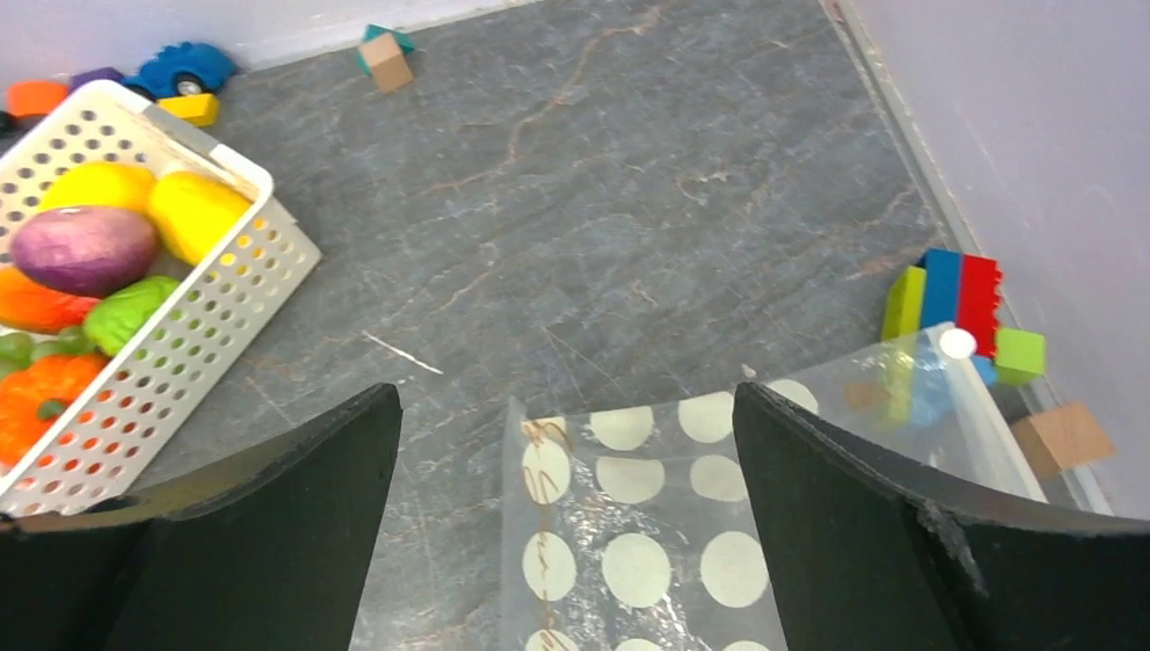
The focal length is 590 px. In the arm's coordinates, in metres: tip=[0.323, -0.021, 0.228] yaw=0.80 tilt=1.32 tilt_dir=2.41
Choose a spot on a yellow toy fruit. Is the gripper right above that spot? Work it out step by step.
Yellow toy fruit: pixel (197, 206)
Going straight down, the gripper lands at: (606, 480)
Error right in the picture: about -0.282 m
Error up in the picture: about 0.196 m
Picture right, in the arm's axes = (cos(yaw), sin(yaw)) = (cos(0.80), sin(0.80)) = (0.697, 0.717)
Picture up, in the arm's axes = (-sin(yaw), cos(yaw)) = (-0.717, 0.697)
Move = error right * picture right + error up * picture up = -0.282 * (0.697, 0.717) + 0.196 * (-0.717, 0.697) = (-0.337, -0.066) m
Goal = tip + move = (0.323, -0.021) + (-0.337, -0.066) = (-0.014, -0.087) m
Length of the move = sqrt((-0.337)^2 + (-0.066)^2) = 0.343 m
Lined up (within 0.02 m)? 0.343 >= 0.02, so no
